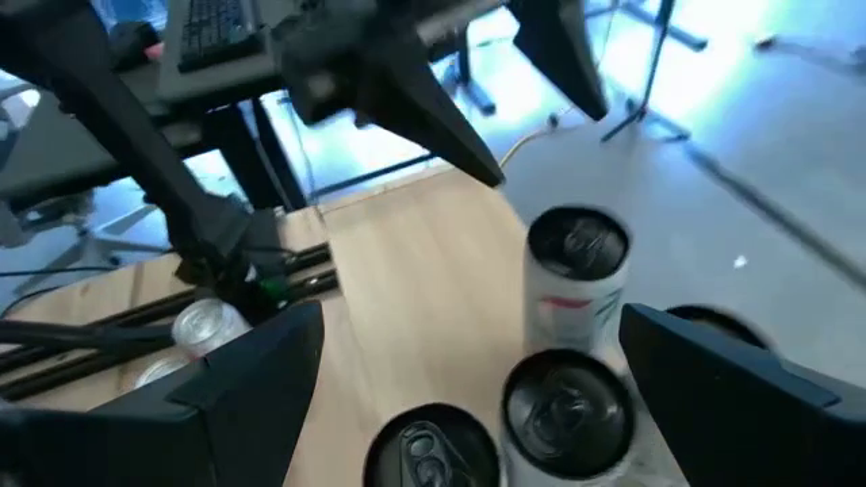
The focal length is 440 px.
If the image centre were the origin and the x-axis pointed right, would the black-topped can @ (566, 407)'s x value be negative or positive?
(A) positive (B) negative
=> (A) positive
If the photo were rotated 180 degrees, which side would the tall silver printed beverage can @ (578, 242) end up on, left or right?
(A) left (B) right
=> (A) left
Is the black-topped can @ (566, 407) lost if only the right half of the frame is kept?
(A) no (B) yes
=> (A) no
